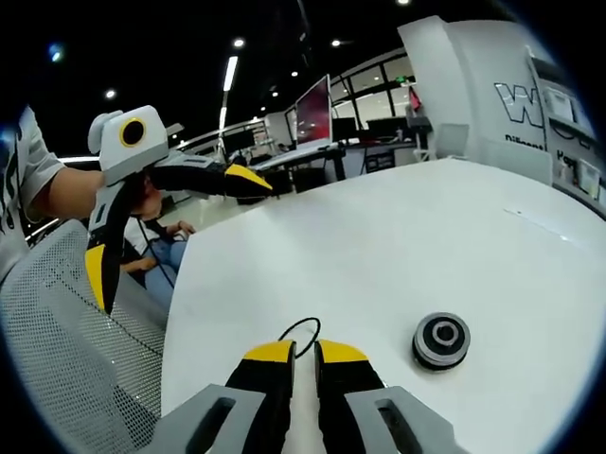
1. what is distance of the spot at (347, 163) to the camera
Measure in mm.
The spot at (347, 163) sits about 1932 mm away.
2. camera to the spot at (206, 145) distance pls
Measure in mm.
4115 mm, roughly.
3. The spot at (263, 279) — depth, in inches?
The camera is 9.0 in from the spot at (263, 279).
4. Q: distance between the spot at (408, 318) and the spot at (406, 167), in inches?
The distance is about 27.4 in.
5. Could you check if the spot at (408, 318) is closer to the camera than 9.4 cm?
No.
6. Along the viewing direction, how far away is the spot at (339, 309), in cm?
Roughly 16.7 cm.
